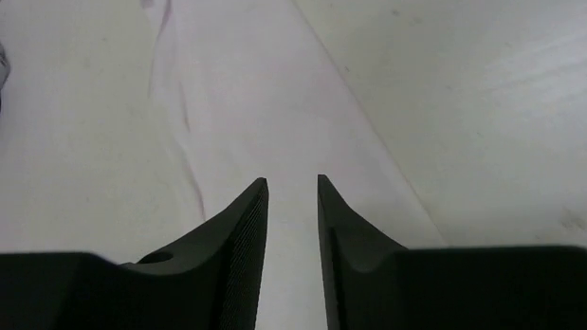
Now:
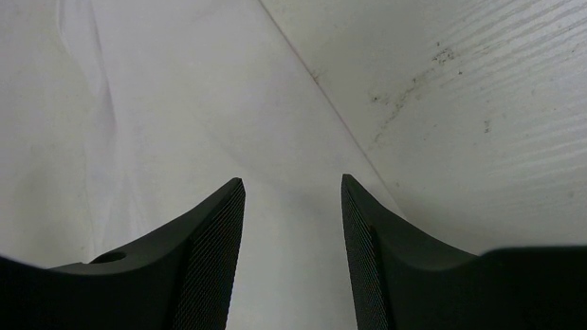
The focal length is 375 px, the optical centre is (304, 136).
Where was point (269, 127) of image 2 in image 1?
hidden
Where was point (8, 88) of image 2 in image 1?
[64, 131]
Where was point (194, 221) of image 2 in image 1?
on the gripper
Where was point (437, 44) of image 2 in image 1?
[571, 212]
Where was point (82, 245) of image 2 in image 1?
hidden
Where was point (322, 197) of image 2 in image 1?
hidden
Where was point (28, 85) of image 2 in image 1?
[89, 135]
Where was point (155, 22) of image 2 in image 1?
[250, 112]
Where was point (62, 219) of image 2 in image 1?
hidden
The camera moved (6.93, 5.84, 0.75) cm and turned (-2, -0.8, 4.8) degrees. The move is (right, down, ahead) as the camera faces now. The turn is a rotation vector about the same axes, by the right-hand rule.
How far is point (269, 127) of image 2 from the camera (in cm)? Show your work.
Same point in image 1: hidden, so can't triangulate
Depth ≈ 21.3 cm
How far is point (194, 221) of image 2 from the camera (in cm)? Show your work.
Same point in image 1: it moves with the camera, so can't triangulate
Depth ≈ 9.9 cm
